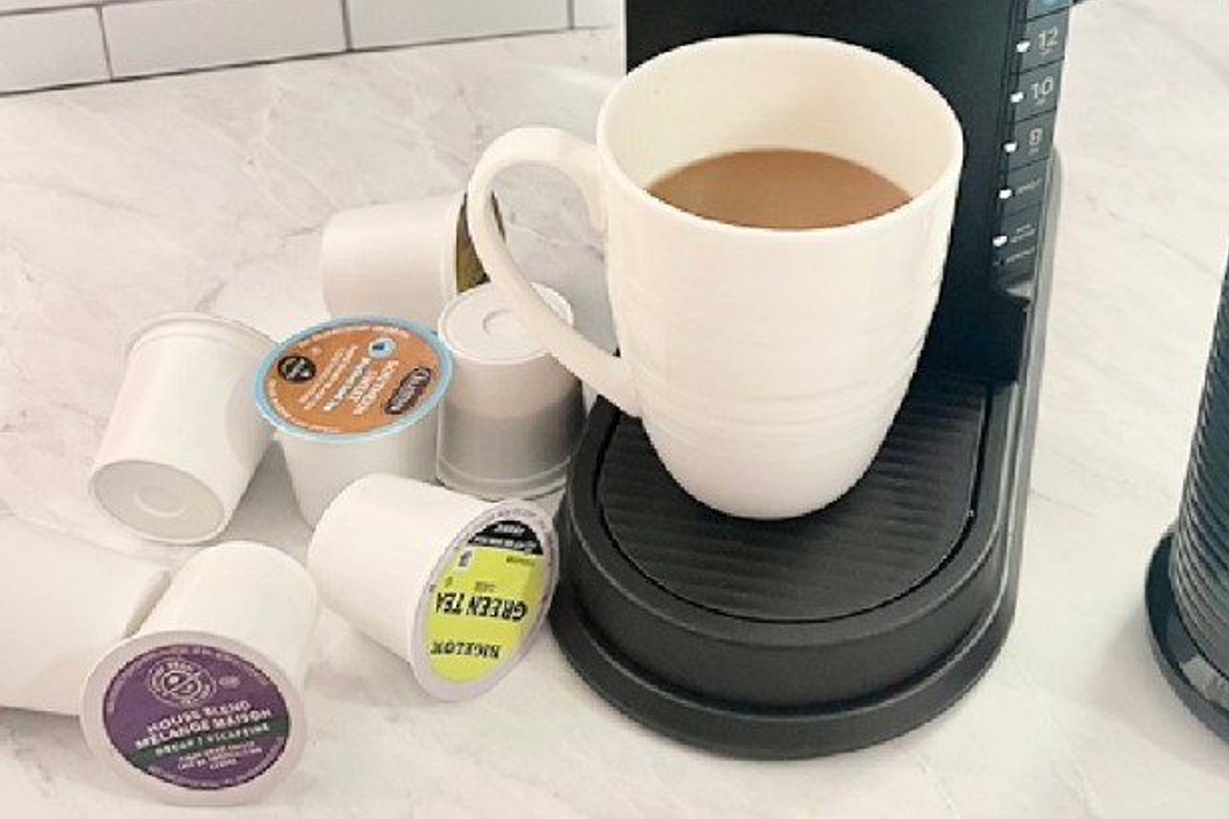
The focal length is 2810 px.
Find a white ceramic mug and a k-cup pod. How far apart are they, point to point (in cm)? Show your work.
White ceramic mug: pixel (749, 299), depth ≈ 59.7 cm
K-cup pod: pixel (437, 577), depth ≈ 62.5 cm
Difference in the image plane ≈ 9.5 cm
Depth difference = 62.5 − 59.7 = 2.8 cm
Straight-line distance = √(difference in the image plane² + depth difference²) = √(9.5² + 2.8²) = 9.9 cm
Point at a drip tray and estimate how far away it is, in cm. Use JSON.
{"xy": [801, 581], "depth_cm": 63.6}
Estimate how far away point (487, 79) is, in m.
0.866
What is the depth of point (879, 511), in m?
0.656
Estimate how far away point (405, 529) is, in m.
0.629
